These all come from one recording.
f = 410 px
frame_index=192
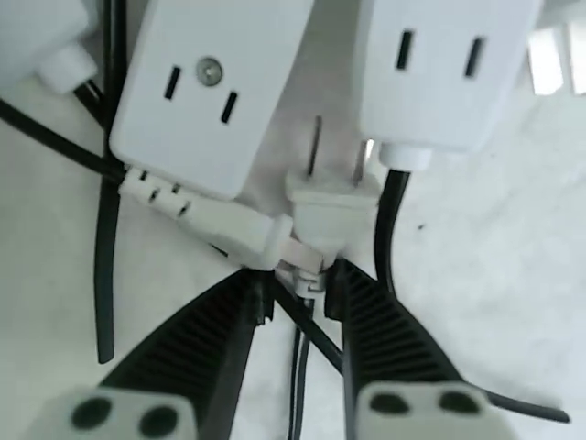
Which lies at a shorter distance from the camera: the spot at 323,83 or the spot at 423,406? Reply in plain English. Between the spot at 323,83 and the spot at 423,406, the one more in the foreground is the spot at 423,406.
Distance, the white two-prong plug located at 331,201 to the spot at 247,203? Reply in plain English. The direct distance between the white two-prong plug located at 331,201 and the spot at 247,203 works out to 0.9 inches.
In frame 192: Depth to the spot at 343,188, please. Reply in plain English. The distance from the camera to the spot at 343,188 is 4.4 inches.
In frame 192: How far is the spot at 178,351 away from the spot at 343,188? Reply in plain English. Straight-line distance, the spot at 178,351 to the spot at 343,188: 2.3 inches.
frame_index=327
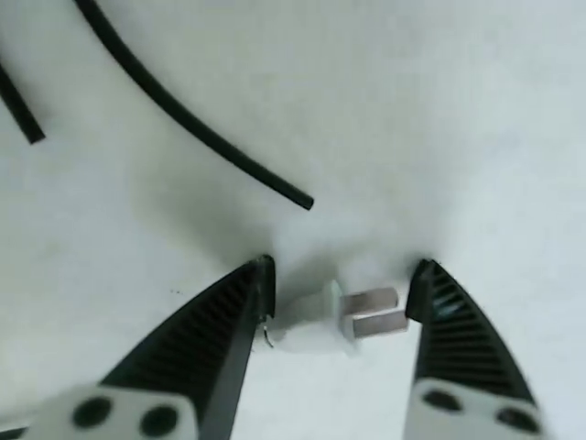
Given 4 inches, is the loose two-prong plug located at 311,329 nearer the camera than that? No
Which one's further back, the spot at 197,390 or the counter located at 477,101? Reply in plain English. Depth comparison of the spot at 197,390 and the counter located at 477,101: the farther is the counter located at 477,101.
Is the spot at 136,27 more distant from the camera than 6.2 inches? No
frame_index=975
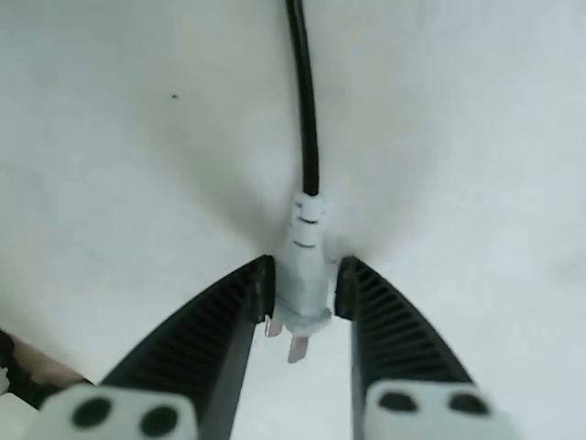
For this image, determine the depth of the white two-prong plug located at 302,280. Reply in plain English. The distance from the camera to the white two-prong plug located at 302,280 is 4.7 inches.
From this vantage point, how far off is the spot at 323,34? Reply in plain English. The z-distance from the camera to the spot at 323,34 is 3.5 inches.
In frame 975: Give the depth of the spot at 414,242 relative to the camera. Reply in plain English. The camera sees the spot at 414,242 at a depth of 4.5 inches.
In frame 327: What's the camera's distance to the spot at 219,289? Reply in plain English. By my estimate, the spot at 219,289 is 4.4 inches from the camera.
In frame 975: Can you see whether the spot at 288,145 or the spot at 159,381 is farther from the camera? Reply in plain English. Seen from the camera, of the spot at 288,145 and the spot at 159,381 the further one is the spot at 288,145.
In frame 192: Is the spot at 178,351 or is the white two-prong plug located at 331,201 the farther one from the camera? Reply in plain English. As for the spot at 178,351 and the white two-prong plug located at 331,201, the farther away is the white two-prong plug located at 331,201.
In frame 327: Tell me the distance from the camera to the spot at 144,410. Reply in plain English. The range from the camera to the spot at 144,410 is 2.9 inches.
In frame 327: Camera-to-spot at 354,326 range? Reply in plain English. The spot at 354,326 lies at roughly 5.6 inches from the camera.
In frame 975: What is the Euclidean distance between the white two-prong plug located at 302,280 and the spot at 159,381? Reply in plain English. Measured point to point, the white two-prong plug located at 302,280 and the spot at 159,381 are 1.9 inches apart.
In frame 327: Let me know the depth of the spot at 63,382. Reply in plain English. By my estimate, the spot at 63,382 is 6.0 inches from the camera.
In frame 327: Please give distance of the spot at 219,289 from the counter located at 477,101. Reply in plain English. Straight-line distance, the spot at 219,289 to the counter located at 477,101: 3.4 inches.
